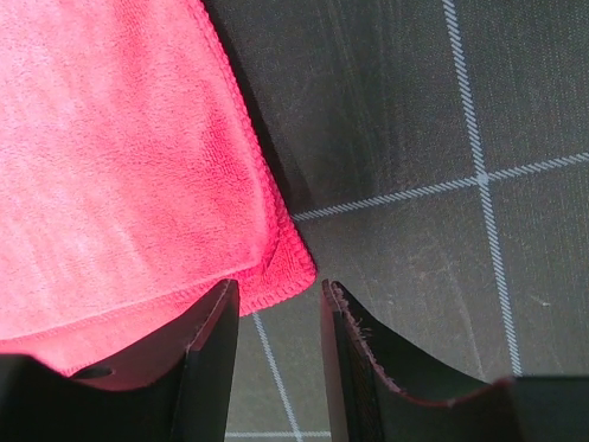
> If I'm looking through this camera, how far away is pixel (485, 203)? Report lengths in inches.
6.5 in
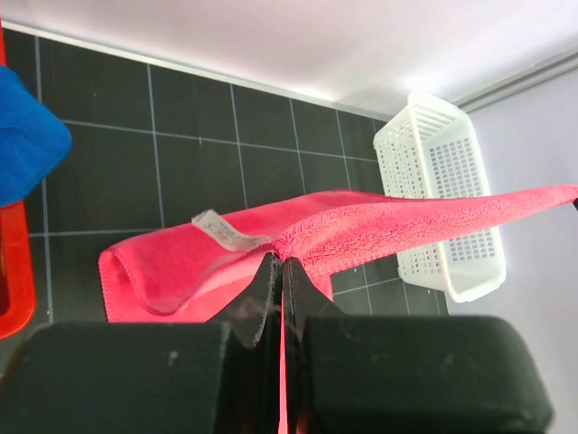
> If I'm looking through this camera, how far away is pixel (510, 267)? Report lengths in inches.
27.5 in
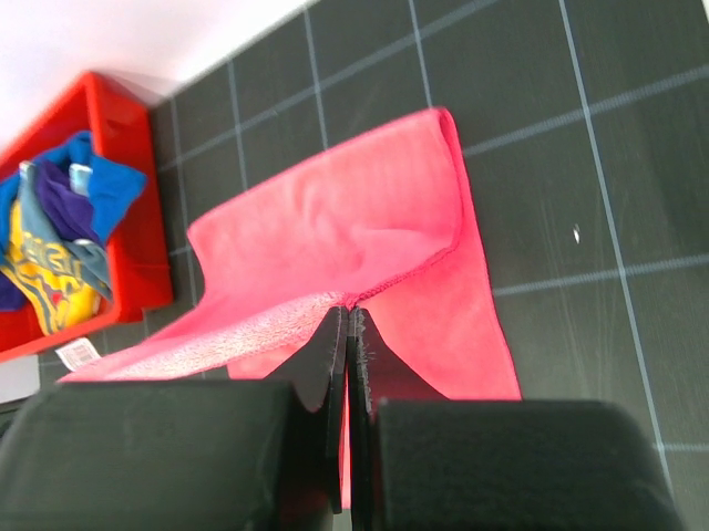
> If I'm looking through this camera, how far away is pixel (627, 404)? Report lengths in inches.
10.7 in
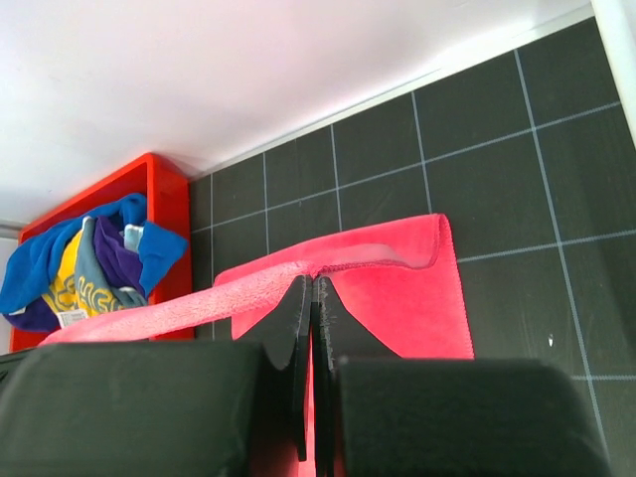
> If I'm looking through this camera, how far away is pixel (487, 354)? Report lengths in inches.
13.6 in
